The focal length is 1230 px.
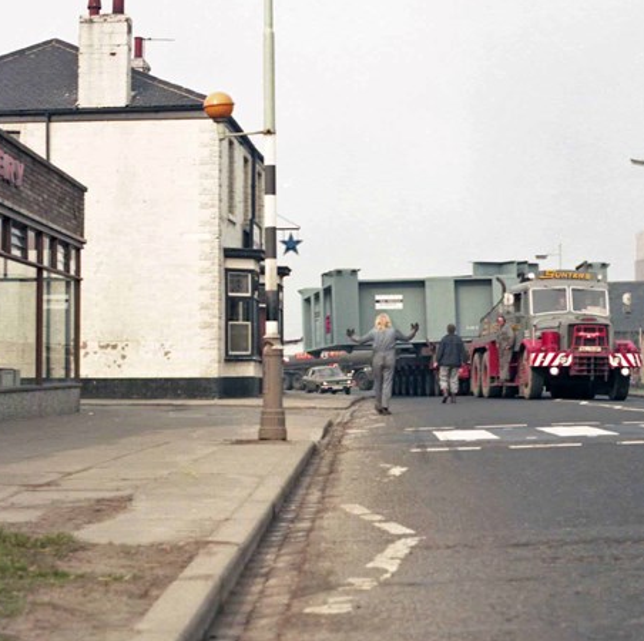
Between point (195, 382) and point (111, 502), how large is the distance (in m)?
25.3

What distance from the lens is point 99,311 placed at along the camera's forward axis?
34.0m

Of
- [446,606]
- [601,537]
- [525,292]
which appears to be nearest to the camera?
[446,606]

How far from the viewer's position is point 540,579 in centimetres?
590

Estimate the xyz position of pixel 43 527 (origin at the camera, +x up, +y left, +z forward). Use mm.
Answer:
(-1201, 1612, 7185)

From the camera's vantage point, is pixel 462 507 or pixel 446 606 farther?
pixel 462 507

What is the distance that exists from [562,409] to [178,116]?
15.9 m

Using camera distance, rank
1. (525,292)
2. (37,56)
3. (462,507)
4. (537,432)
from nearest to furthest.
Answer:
(462,507)
(537,432)
(525,292)
(37,56)

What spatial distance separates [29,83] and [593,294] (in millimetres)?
17063

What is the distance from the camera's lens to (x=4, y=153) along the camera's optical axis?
19417 mm

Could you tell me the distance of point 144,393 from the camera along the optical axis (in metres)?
33.9

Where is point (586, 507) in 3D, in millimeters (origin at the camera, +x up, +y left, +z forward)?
(-1269, -1789, 8283)

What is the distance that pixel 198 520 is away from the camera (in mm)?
7498

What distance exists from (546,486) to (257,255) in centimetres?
2583

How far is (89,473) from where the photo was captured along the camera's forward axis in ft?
34.7

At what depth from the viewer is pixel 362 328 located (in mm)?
38481

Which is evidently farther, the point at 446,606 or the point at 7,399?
the point at 7,399

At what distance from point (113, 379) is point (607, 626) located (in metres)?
29.8

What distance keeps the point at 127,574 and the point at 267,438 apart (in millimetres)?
8523

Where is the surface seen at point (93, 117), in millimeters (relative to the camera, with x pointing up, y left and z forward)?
(5560, 6258, 33872)

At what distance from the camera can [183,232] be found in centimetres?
3375

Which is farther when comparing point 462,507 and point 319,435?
point 319,435

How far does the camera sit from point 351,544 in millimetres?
7224
